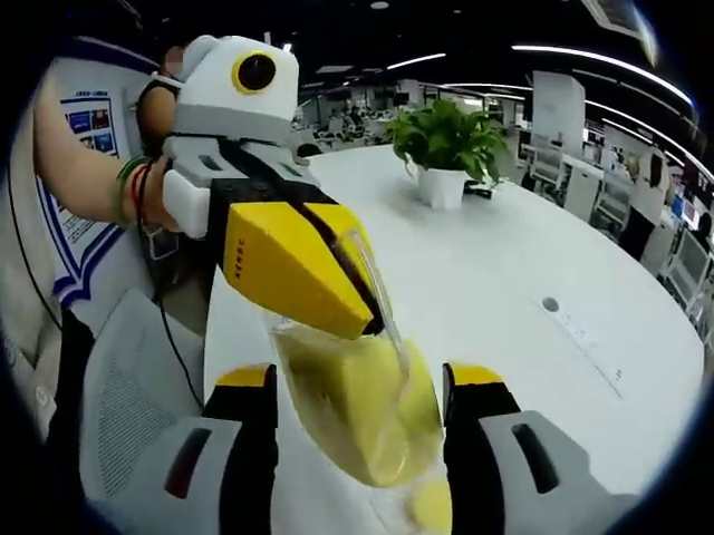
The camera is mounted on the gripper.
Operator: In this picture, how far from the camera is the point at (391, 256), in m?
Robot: Somewhere near 0.497 m.
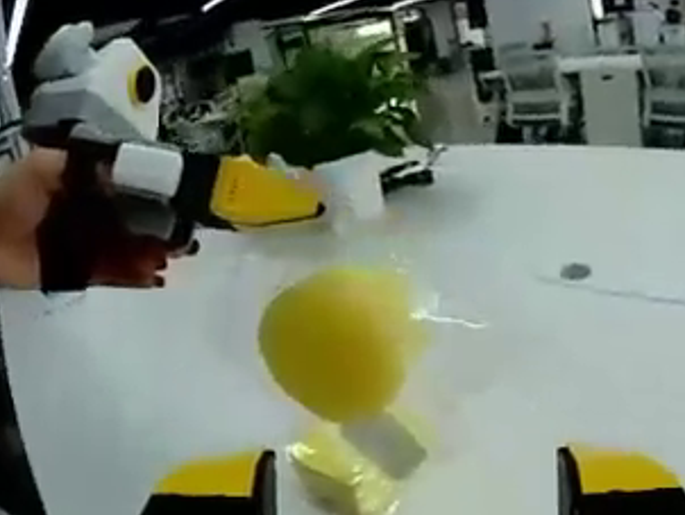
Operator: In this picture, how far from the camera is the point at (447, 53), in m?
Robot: Somewhere near 5.323 m.
